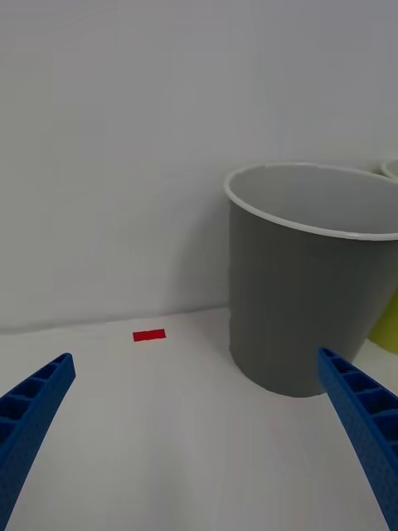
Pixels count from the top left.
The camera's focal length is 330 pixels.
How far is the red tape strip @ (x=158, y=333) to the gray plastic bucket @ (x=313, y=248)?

285 mm.

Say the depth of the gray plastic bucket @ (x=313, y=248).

262 mm.

